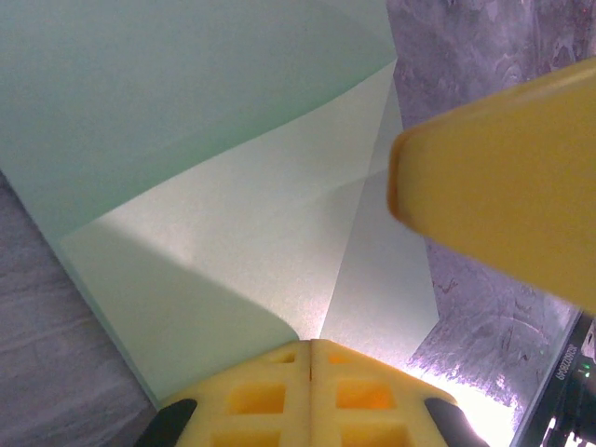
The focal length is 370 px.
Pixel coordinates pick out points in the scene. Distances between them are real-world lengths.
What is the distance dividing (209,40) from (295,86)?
2.3 centimetres

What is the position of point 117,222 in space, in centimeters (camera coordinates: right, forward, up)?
(-3.2, 6.2, 0.0)

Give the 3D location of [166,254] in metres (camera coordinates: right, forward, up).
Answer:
(-0.025, 0.068, -0.006)

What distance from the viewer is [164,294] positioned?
68 millimetres

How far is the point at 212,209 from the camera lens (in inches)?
2.89

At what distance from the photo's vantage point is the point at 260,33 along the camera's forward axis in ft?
0.255

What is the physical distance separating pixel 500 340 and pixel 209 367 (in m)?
0.180

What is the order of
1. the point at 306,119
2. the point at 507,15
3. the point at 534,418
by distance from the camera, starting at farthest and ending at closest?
the point at 534,418 → the point at 507,15 → the point at 306,119

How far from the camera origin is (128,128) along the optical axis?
6.2cm

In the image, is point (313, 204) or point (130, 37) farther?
point (313, 204)

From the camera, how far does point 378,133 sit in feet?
0.355

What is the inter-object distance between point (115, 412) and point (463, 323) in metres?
0.144

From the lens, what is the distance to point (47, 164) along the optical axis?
0.180 ft

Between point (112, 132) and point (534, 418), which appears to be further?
point (534, 418)

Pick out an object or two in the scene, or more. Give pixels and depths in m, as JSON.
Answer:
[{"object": "paper", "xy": [234, 243], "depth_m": 0.078}]

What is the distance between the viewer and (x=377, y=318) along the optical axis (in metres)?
0.117

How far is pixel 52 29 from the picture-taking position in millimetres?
54

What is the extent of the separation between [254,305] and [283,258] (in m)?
0.013
